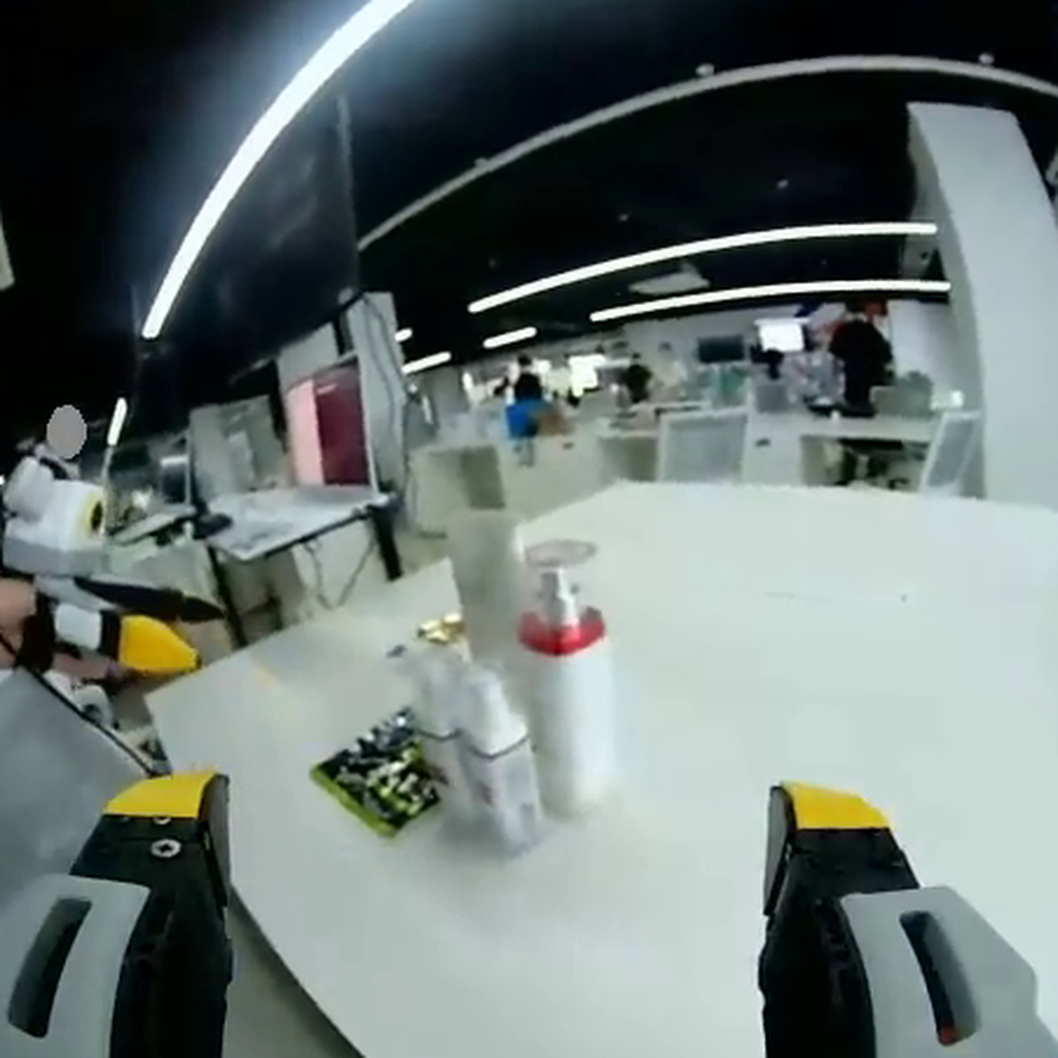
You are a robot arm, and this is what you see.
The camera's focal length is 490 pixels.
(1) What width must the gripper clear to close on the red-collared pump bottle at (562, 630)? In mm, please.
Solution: It's about 47 millimeters across.
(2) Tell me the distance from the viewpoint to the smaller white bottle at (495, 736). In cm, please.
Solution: That's 22.5 centimeters.
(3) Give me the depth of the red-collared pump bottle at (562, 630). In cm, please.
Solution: The depth is 23.8 centimeters.
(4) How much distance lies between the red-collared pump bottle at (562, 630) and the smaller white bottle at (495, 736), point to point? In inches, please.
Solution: Close to 2.4 inches.
